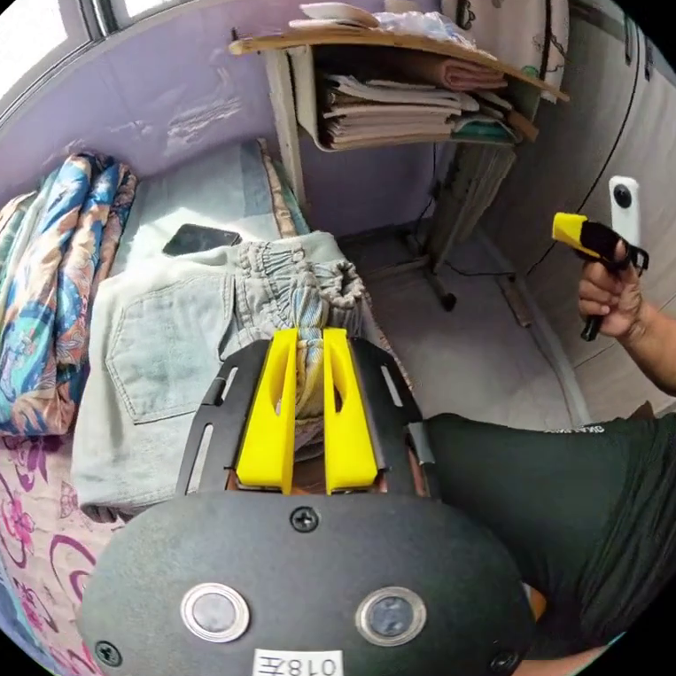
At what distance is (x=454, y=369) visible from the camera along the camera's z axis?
1.433 m

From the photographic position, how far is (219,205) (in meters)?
0.697

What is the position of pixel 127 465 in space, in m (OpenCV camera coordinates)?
(-0.349, 0.224, 0.291)

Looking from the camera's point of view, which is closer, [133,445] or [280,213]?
[133,445]

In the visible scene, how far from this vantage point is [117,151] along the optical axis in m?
0.495

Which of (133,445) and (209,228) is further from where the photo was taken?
(209,228)

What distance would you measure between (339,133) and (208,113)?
1.627 feet

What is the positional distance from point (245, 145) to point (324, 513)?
3.495 ft

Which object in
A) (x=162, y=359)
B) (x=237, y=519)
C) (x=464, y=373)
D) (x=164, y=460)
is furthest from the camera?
(x=464, y=373)

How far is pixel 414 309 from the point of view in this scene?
1.562 meters

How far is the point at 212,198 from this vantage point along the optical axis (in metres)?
0.712

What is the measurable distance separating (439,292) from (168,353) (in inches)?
62.44

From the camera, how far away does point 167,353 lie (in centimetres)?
37.4

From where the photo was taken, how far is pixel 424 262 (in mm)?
1613

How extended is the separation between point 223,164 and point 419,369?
1410mm

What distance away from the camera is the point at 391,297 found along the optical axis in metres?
1.587

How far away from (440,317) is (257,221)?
1.290m

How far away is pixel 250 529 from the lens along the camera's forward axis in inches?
1.77

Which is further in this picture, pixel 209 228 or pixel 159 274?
pixel 209 228

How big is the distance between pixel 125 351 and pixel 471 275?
6.547ft

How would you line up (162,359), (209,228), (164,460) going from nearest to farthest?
(164,460) < (162,359) < (209,228)

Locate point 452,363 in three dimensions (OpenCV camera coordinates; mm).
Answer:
(702, 159, 1445)

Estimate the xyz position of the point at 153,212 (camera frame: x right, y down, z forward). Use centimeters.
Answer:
(-69.4, -47.9, 70.4)
